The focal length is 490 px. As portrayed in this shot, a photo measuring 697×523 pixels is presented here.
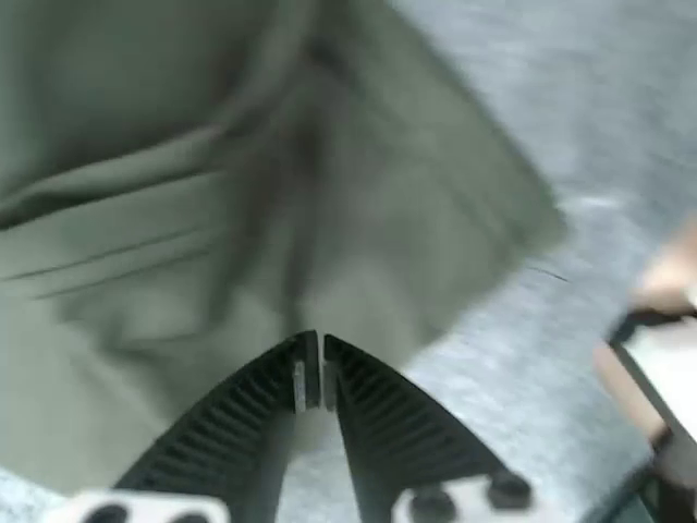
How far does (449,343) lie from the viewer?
0.173 metres

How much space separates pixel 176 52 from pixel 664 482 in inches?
9.49

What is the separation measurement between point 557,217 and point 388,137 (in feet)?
0.192

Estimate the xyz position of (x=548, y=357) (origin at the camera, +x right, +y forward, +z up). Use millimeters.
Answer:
(72, 176, -34)

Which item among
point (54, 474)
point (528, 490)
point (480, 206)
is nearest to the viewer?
point (528, 490)

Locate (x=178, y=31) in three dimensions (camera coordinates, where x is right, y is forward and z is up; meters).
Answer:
(-0.042, 0.123, 0.057)

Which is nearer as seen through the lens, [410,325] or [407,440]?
[407,440]

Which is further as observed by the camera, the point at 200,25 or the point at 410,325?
the point at 410,325

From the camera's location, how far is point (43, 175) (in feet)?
0.434

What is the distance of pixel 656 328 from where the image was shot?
170 mm

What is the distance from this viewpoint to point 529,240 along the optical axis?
0.510ft

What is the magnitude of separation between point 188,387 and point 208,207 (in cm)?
6.4

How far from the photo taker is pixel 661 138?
0.141 meters

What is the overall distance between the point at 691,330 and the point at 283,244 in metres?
0.139

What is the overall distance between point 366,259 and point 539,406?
9.1cm

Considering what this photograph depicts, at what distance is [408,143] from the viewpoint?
14.1 cm

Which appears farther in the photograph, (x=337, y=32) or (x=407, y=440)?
(x=337, y=32)

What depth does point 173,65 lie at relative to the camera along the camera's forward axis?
12.7 centimetres

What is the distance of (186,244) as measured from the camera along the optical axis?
0.475 ft

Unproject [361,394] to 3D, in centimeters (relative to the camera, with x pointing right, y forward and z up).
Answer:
(0.3, 10.7, -2.9)

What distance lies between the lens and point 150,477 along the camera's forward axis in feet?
0.269

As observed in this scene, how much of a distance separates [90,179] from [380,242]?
8.4cm

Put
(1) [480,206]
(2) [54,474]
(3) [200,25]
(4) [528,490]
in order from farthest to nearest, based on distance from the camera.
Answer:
(2) [54,474] → (1) [480,206] → (3) [200,25] → (4) [528,490]
